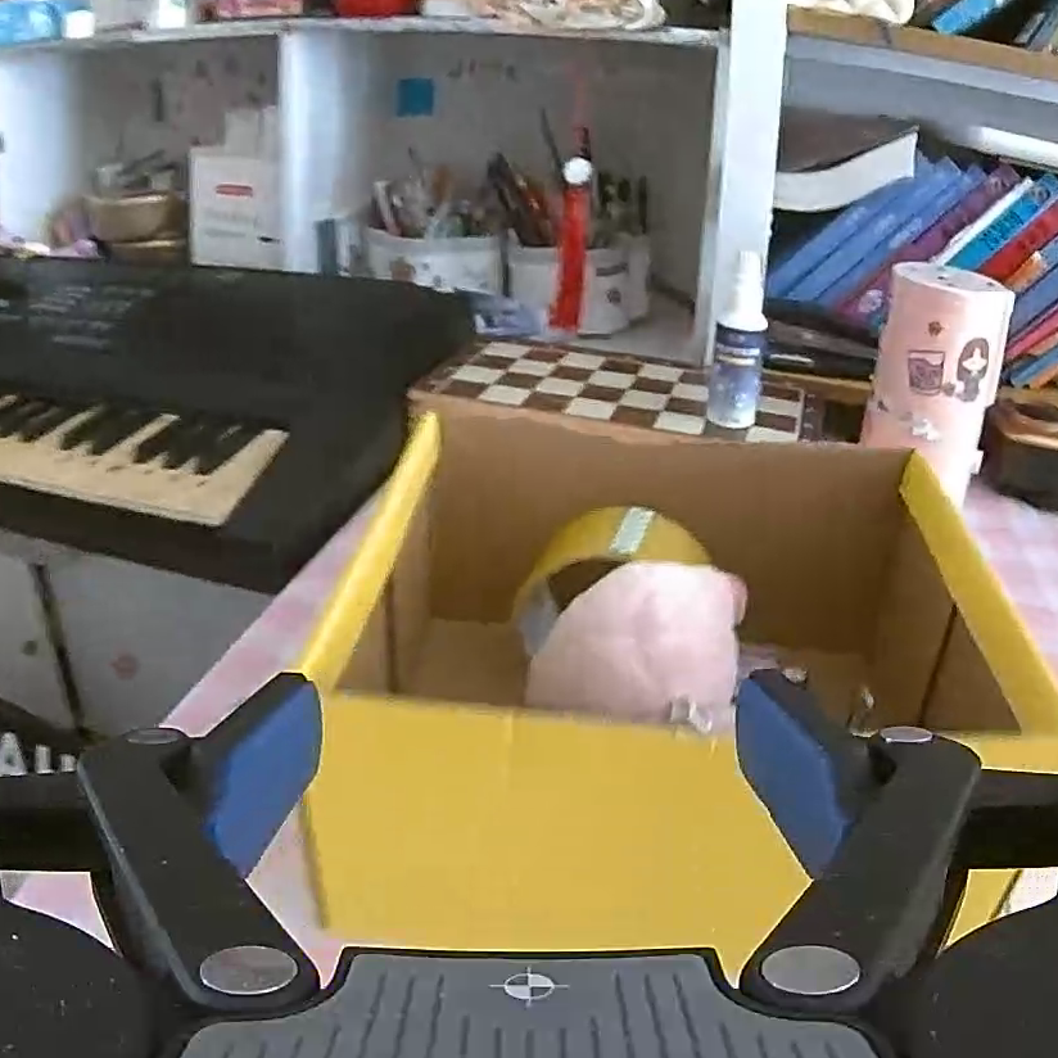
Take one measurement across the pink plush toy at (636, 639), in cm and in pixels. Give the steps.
Real size: about 7.0 cm
Opposite edges: (550, 628), (738, 653)
Size in the image = sqrt((738 - 550)^2 + (653 - 628)^2) = 190 px
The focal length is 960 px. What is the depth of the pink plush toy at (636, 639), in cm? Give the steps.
Depth = focal length * real size / size in the image = 960 * 7.0 / 190 = 35.4 cm
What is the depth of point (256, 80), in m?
1.046
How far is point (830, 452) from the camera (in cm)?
43.7
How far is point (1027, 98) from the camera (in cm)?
76.2
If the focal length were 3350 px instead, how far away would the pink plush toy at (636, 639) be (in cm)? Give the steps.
Depth = focal length * real size / size in the image = 3350 * 7.0 / 190 = 123.4 cm
